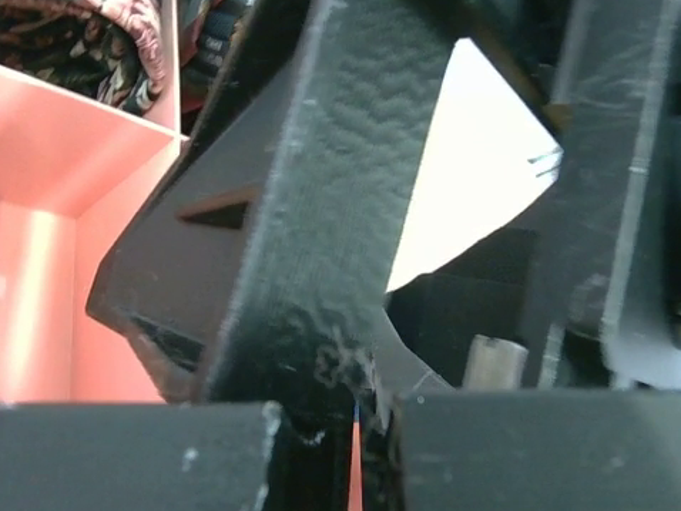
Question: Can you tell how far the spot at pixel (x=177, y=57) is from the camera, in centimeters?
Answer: 16.9 centimeters.

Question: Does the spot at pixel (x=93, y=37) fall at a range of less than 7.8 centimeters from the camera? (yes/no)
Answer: No.

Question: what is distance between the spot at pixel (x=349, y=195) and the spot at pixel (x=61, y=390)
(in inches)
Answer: 6.3 inches.

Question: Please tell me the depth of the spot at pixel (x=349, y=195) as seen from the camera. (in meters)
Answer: 0.063 meters.

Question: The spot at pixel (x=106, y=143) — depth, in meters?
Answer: 0.163 meters.

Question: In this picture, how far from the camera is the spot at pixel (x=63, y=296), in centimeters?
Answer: 19.5 centimeters.

